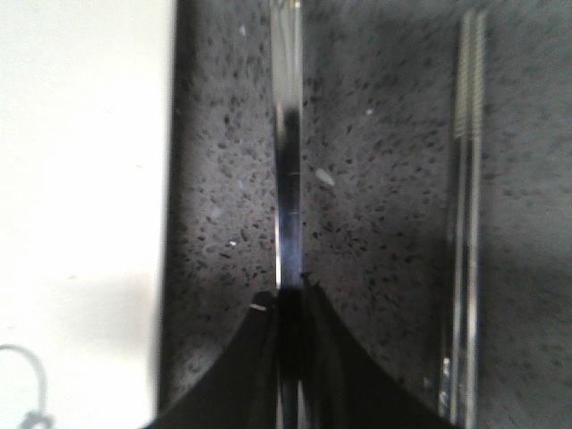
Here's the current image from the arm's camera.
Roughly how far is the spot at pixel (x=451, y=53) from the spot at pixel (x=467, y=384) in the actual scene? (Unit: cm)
11.0 centimetres
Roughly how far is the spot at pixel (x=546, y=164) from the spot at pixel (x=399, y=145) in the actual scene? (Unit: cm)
4.9 centimetres
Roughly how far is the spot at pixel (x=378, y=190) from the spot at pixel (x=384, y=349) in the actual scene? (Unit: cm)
5.3 centimetres
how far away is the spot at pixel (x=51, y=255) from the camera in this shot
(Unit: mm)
142 millimetres
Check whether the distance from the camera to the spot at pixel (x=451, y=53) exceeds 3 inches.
Yes
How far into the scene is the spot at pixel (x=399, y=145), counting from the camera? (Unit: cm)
14.6 centimetres
